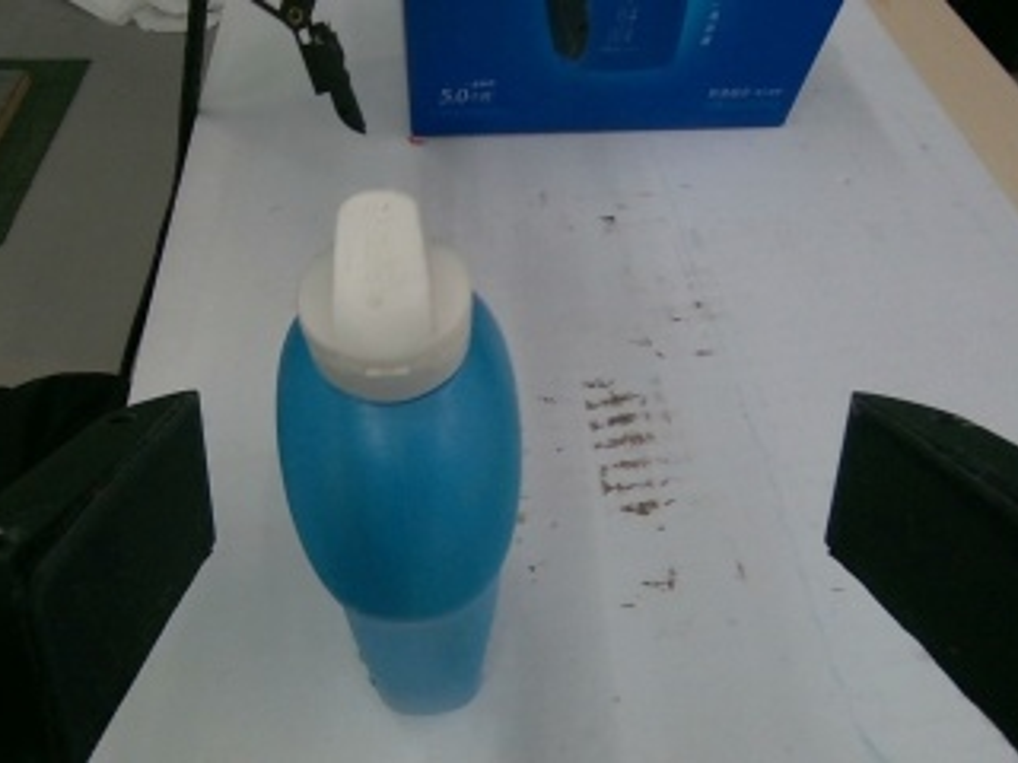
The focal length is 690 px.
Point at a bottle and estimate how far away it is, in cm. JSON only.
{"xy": [396, 379], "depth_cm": 12.6}
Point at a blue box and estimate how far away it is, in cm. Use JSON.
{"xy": [523, 65], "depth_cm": 40.5}
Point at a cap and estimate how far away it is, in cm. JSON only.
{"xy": [386, 294], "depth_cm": 12.0}
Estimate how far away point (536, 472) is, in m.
0.314
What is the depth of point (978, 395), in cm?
33.5
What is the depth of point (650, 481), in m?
0.311
